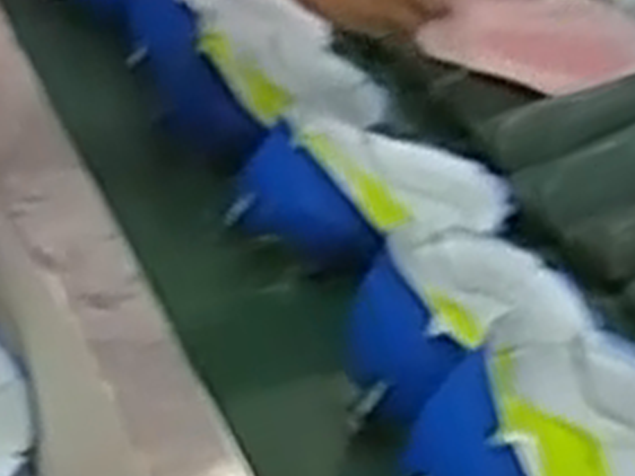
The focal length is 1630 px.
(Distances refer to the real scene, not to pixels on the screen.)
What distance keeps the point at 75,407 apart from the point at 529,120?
0.54 m

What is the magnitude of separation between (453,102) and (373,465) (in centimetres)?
49.4

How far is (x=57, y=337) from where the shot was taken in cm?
85.4

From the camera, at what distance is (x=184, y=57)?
1.29m

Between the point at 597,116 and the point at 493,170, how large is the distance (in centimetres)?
9.9

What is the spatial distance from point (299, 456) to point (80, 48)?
2.135ft

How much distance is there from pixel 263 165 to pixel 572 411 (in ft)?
1.06

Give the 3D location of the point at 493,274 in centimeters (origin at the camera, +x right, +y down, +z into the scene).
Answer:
(11.0, 2.3, 104.7)

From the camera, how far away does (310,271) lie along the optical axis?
1.10 m

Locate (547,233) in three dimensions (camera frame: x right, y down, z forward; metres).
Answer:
(0.157, -0.002, 1.143)

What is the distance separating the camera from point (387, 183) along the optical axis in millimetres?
1196

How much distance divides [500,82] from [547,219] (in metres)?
0.20

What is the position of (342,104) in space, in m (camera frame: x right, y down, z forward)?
(0.018, -0.105, 1.304)

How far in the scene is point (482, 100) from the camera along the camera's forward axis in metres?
1.34

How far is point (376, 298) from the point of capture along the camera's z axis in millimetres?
954

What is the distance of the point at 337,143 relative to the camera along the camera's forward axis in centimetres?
119.1

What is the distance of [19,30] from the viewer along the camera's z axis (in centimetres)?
150.7

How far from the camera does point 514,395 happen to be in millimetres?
879
